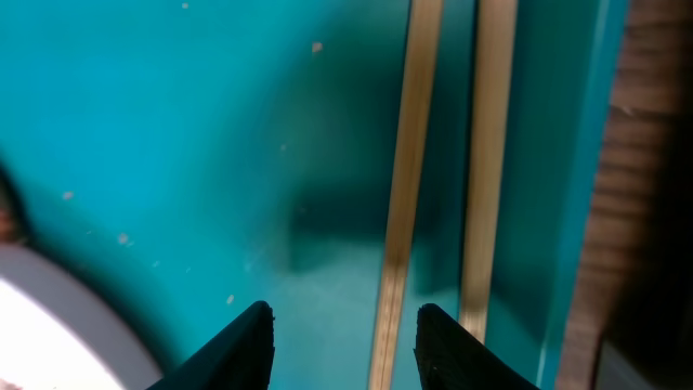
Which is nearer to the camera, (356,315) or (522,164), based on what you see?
(522,164)

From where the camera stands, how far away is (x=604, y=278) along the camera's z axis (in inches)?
3.84

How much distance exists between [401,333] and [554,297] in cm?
4.5

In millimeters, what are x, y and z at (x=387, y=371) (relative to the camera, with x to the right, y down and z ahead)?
(14, 57, 113)

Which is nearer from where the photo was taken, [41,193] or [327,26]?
[327,26]

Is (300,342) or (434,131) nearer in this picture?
(434,131)

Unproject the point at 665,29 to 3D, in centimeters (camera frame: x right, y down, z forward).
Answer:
(7.1, -3.6, 7.7)

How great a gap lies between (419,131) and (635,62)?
0.166 ft

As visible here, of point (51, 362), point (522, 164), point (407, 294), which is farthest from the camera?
point (51, 362)

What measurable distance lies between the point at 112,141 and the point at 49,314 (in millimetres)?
53

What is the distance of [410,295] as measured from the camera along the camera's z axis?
0.345 feet

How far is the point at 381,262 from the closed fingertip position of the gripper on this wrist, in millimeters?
20

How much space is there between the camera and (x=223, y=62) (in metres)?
0.09

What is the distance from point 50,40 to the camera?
3.84 inches

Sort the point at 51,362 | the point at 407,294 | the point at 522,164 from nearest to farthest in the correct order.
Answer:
1. the point at 522,164
2. the point at 407,294
3. the point at 51,362

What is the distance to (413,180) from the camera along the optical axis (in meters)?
0.09

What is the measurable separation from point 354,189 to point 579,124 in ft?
0.18

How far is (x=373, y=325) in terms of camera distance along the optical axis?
0.365 ft

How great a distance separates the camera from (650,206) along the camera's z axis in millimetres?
89

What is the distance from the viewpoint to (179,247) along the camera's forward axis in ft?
0.37

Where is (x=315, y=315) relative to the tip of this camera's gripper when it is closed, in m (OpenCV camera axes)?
(-0.009, 0.005, 0.019)

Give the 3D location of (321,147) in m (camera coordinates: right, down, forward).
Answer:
(-0.006, -0.012, 0.095)

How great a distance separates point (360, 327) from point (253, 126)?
7.0cm

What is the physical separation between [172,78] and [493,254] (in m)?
0.10

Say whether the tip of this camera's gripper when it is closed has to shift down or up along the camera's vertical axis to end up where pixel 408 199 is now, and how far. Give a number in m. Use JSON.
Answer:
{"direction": "up", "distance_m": 0.033}

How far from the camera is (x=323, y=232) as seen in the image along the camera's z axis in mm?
104

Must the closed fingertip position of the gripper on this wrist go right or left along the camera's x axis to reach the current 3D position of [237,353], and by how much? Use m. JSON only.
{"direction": "left", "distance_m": 0.020}
